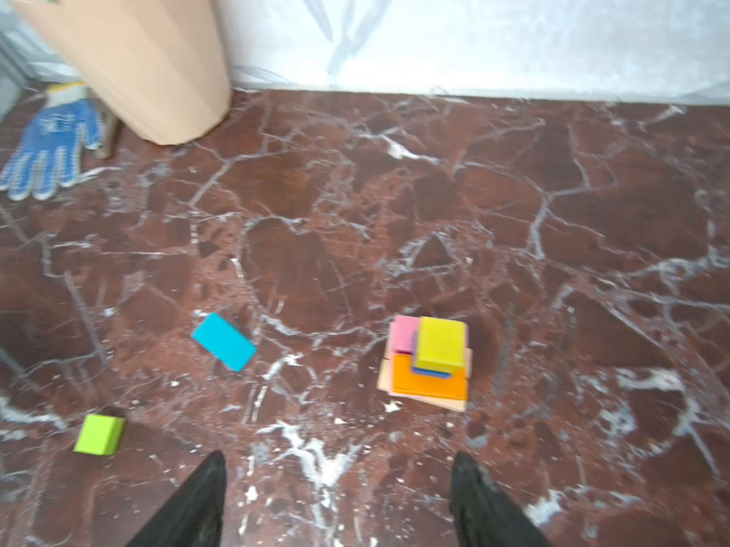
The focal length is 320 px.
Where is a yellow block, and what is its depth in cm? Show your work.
Pixel: (438, 355)
Edge pixels: (417, 342), (465, 348)
Span in pixels = √((465 - 417)² + (348 - 342)²) = 48 px
Real span ≈ 3.3 cm
Distance from the camera = focal length · real span / span in pixels = 320 · 3.3 / 48 = 22.0 cm
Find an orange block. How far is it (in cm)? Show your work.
Pixel: (413, 384)
Edge pixels: (393, 373), (467, 381)
Span in pixels = √((467 - 393)² + (381 - 373)²) = 74 px
Real span ≈ 5.8 cm
Distance from the camera = focal length · real span / span in pixels = 320 · 5.8 / 74 = 25.1 cm
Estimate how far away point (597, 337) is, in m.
0.297
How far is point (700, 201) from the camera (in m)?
0.338
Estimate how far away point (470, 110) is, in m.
0.425
